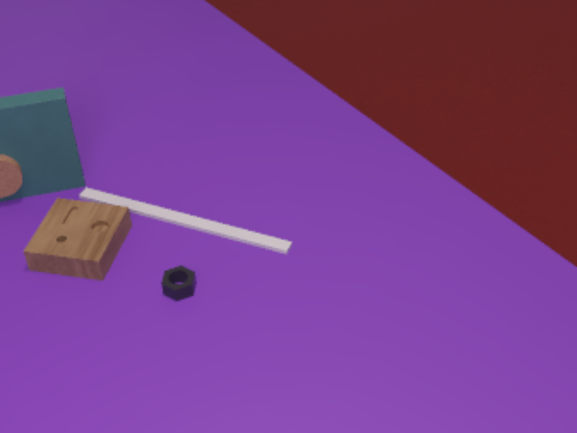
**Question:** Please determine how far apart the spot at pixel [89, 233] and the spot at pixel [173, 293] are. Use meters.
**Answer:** 0.122

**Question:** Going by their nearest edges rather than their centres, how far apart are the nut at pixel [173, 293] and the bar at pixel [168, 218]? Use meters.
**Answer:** 0.072

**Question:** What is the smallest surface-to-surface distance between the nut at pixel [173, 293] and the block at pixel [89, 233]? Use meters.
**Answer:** 0.066

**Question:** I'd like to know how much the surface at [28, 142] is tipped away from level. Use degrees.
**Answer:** 90

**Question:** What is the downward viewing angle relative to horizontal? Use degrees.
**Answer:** 40

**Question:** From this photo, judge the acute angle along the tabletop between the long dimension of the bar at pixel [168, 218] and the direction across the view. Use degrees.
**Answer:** 23

